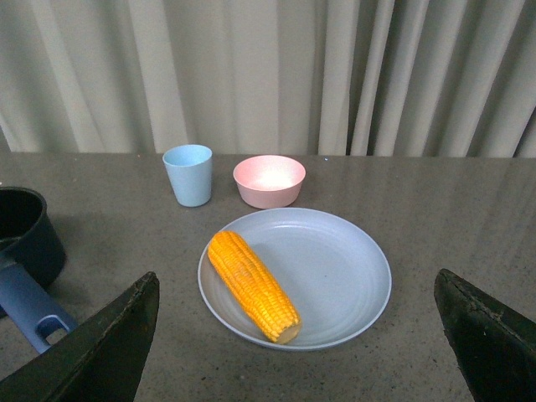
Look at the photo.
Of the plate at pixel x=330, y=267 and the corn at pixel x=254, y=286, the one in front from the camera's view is the corn.
